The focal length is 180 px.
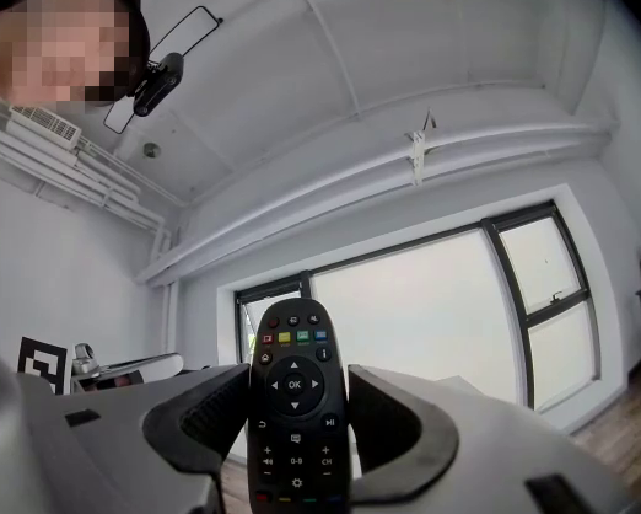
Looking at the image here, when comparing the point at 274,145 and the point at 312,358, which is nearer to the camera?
the point at 312,358

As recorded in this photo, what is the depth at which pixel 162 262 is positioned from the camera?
4.777 feet

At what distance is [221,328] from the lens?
161.4cm

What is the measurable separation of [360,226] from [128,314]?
2.708 metres

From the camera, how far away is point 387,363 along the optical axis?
1.306 meters

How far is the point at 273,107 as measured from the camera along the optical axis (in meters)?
1.596

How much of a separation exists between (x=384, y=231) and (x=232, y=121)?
187.5 cm

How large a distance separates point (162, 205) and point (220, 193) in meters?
0.977

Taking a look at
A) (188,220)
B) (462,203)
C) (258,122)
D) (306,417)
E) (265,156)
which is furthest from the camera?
(188,220)

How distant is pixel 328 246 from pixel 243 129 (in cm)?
160.0

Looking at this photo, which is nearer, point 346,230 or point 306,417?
point 306,417

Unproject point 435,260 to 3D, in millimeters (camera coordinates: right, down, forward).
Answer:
(963, 11, 1452)

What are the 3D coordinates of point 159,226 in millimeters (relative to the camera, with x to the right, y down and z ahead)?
(-1978, -423, 1802)

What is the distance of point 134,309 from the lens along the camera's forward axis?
1545mm

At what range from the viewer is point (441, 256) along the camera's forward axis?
1443 millimetres

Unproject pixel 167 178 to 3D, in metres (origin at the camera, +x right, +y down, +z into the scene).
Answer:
(-1.979, -1.093, 1.906)

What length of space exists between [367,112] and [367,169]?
1166 millimetres

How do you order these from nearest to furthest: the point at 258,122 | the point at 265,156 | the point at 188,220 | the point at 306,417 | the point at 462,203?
the point at 306,417 → the point at 462,203 → the point at 258,122 → the point at 265,156 → the point at 188,220

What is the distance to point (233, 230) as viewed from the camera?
136.4cm

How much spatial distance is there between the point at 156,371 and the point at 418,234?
1638 mm

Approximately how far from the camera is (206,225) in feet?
6.454

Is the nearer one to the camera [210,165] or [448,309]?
[448,309]

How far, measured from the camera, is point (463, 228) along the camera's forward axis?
139.1cm
